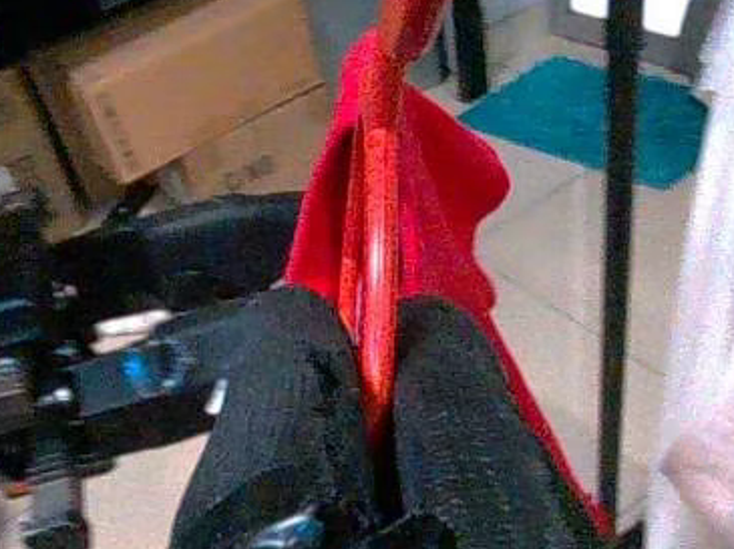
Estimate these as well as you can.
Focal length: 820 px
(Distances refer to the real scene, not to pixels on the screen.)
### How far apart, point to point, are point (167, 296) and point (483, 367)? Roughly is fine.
Around 13 centimetres.

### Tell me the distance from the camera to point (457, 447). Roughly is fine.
Around 7 centimetres.

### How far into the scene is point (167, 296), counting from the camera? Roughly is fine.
Around 19 centimetres.

